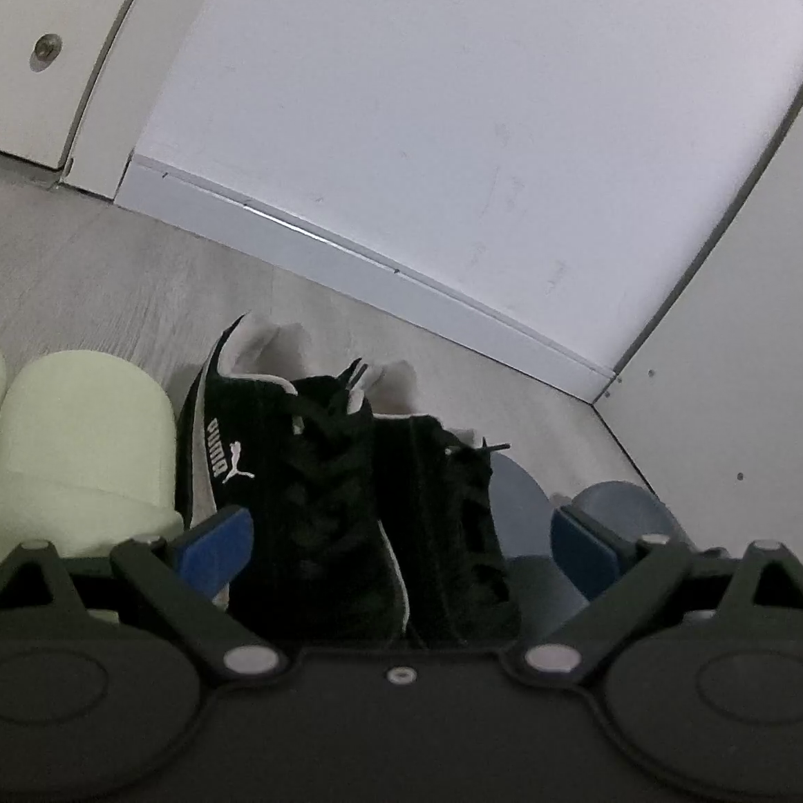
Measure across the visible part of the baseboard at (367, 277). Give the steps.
Physical span ≈ 5.8 cm
Opposite edges: (358, 300), (378, 254)
Span in the image = √((378 − 358)² + (300 − 254)²) = 50 px
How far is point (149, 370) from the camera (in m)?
0.319
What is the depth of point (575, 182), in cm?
59.5
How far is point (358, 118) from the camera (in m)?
0.502
